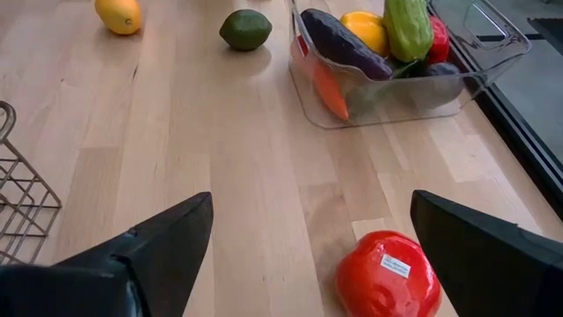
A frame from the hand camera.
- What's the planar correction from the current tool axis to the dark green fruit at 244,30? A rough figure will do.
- 61 mm left and 86 mm up, roughly.
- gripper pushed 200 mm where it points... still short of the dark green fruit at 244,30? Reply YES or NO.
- YES.
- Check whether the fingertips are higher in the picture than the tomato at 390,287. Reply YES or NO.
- YES.
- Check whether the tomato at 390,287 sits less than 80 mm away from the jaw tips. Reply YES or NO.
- NO.
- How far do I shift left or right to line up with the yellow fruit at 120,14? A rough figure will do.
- It comes to 238 mm left.
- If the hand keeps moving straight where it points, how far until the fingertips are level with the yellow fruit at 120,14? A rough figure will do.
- 350 mm more.
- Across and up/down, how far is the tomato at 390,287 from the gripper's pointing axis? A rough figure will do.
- It's 69 mm right and 102 mm down in the gripper's frame.
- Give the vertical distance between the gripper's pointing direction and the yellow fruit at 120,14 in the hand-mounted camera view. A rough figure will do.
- 108 mm up in the tool frame.
